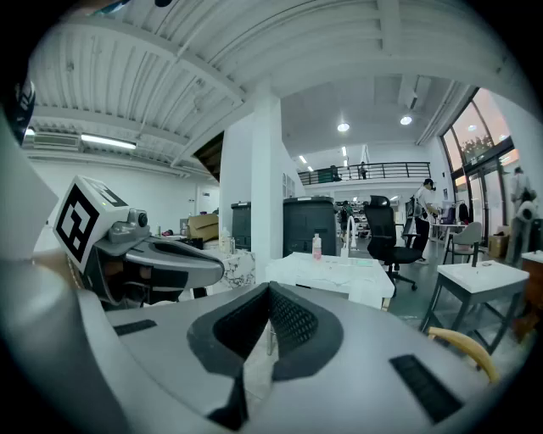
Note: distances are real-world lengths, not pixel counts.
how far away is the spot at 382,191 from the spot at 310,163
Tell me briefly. About 382 cm apart.
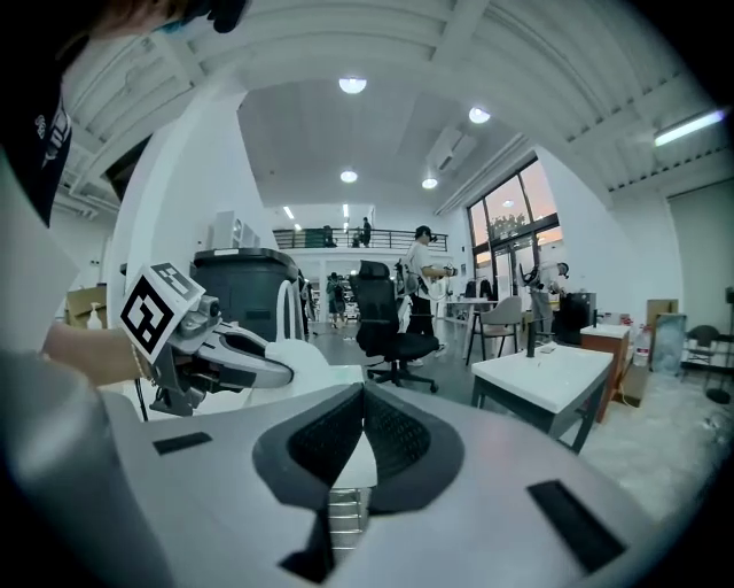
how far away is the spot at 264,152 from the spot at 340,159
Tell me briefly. About 230 cm apart.
